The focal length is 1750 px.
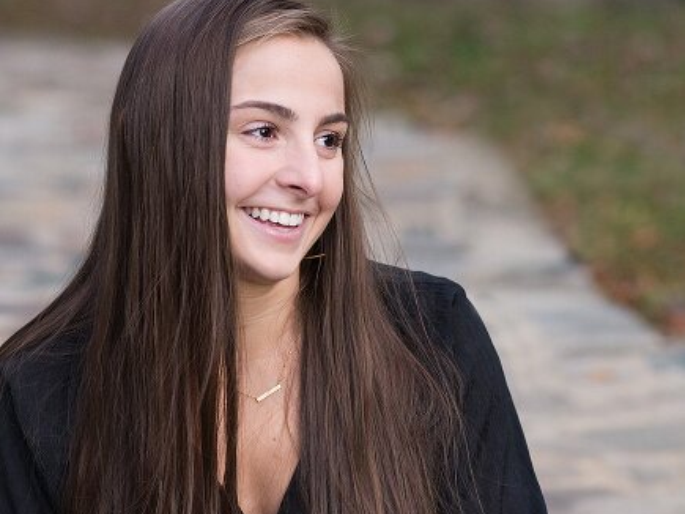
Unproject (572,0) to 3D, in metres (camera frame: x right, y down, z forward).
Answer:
(2.07, -2.30, 15.61)

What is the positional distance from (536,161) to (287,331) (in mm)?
6520

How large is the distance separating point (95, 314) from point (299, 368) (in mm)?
325

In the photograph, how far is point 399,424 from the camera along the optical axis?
252 cm

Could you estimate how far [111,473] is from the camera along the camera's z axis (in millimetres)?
2407

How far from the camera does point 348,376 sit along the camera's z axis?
253cm

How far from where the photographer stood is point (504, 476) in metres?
2.50

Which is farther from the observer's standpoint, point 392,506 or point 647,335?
point 647,335

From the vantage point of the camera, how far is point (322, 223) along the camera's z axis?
8.07 ft

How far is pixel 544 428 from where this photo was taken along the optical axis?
16.5 ft

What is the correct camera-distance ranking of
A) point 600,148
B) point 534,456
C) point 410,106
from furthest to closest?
point 410,106 > point 600,148 > point 534,456

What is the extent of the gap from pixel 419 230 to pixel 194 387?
5183 mm

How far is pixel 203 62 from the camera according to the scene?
7.63 feet

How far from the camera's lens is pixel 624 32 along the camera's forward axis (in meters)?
13.3

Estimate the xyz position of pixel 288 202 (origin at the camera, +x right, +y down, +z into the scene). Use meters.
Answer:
(-0.07, -0.07, 2.39)

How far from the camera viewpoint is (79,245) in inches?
293

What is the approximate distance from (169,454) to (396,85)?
364 inches

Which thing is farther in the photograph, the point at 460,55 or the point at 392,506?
the point at 460,55

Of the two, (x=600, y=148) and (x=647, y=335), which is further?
(x=600, y=148)

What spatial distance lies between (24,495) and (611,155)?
22.8ft

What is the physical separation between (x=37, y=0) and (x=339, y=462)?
1344cm

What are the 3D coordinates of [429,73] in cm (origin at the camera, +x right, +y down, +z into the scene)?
(59, -124, 1178)

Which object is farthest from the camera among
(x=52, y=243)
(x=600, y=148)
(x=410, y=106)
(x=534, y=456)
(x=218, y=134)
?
(x=410, y=106)
